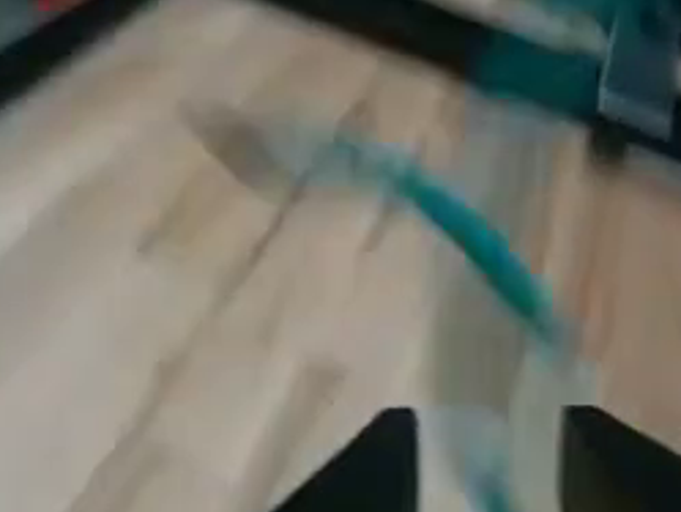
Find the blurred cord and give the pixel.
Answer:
[510, 277]

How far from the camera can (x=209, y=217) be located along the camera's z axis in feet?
1.351

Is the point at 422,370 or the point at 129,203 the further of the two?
the point at 129,203

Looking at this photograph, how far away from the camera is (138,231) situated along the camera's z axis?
394 millimetres

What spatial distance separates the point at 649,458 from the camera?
0.084m

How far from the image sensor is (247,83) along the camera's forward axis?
0.513 m

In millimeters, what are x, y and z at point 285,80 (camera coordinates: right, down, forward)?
(-31, -102, 524)

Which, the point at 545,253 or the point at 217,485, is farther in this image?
the point at 545,253

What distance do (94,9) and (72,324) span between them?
238 mm

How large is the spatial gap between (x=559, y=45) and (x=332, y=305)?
337mm

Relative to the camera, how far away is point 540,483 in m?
0.337

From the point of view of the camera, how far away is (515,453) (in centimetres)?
34.5

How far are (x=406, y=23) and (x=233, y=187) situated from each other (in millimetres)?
222

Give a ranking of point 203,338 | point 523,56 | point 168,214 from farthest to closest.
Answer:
point 523,56 → point 168,214 → point 203,338

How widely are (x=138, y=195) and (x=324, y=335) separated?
112mm

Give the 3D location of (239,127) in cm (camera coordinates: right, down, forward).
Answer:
(-5.3, -6.8, 47.6)

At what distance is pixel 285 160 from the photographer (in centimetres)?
46.2

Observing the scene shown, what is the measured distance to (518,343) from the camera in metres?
0.397
